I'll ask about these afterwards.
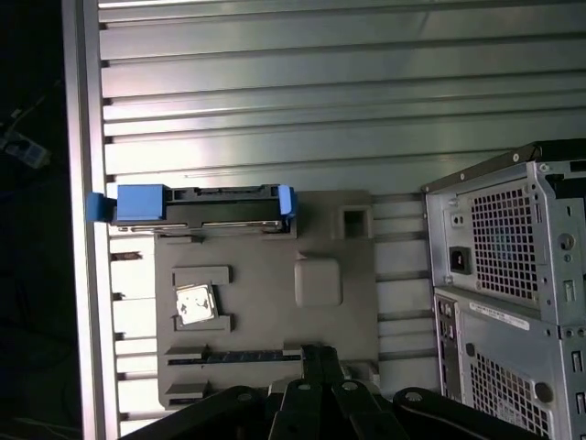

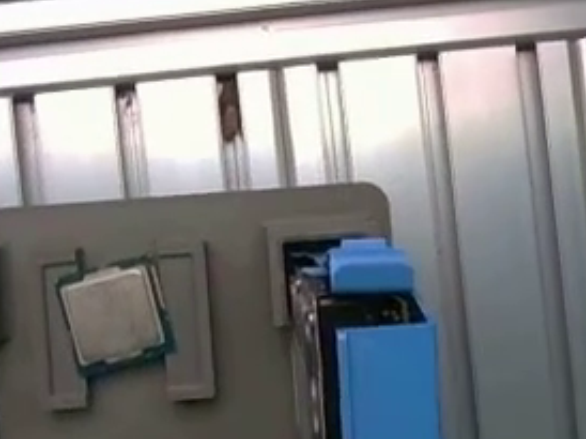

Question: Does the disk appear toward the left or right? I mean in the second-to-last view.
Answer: Left

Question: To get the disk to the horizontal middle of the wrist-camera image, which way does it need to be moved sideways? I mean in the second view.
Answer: Left

